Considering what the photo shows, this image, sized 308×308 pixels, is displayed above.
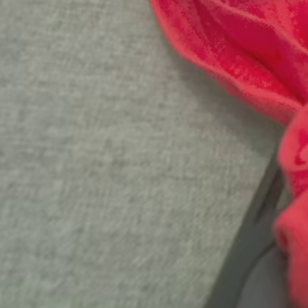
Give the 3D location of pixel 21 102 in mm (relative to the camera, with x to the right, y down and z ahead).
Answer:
(-28, -12, 121)

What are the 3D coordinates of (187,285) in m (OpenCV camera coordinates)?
(0.006, 0.024, 0.096)

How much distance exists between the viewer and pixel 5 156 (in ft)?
0.38

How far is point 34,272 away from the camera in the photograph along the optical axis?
0.333ft

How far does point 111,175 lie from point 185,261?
0.079ft

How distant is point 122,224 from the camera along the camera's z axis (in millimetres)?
104

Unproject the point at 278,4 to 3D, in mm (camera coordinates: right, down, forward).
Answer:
(31, -38, 122)

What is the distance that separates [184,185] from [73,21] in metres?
0.05

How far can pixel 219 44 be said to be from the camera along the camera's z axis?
122mm

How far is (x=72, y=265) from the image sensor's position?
10.1 cm

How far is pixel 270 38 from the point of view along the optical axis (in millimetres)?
112

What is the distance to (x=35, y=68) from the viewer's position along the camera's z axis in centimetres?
12.6

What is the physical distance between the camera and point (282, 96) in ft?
0.36

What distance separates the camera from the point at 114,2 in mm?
137
